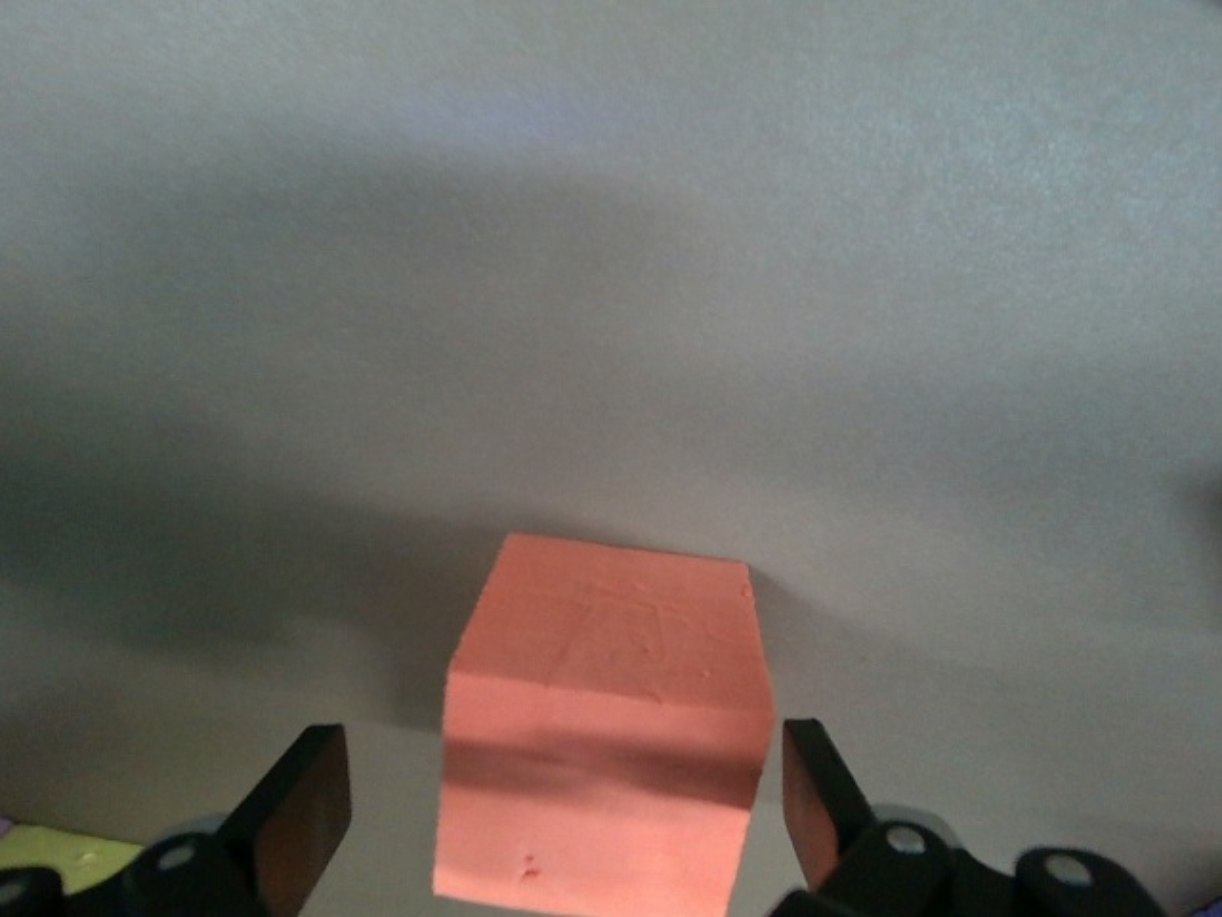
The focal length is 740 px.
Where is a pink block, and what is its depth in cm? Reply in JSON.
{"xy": [608, 692], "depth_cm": 13.8}
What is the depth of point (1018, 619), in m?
0.19
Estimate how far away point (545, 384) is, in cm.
17.5
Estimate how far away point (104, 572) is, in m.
0.20
